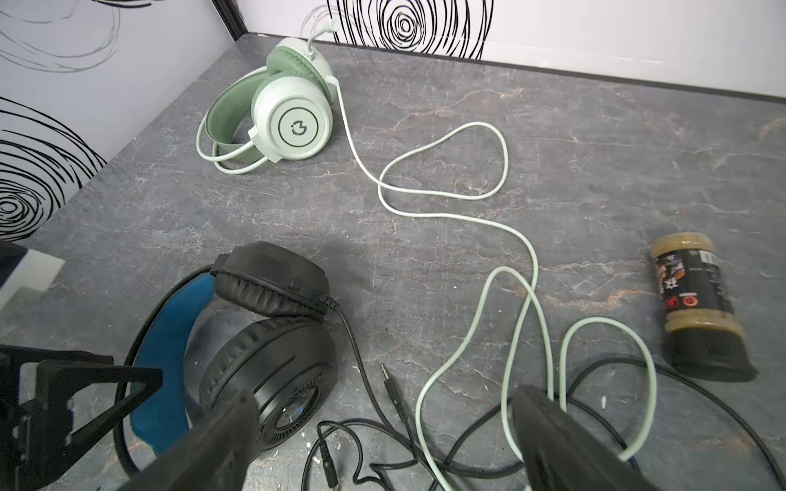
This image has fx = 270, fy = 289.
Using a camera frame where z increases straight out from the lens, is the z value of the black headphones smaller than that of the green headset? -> yes
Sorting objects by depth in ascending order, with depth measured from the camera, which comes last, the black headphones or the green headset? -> the green headset
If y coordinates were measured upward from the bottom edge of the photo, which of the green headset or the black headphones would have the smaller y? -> the black headphones
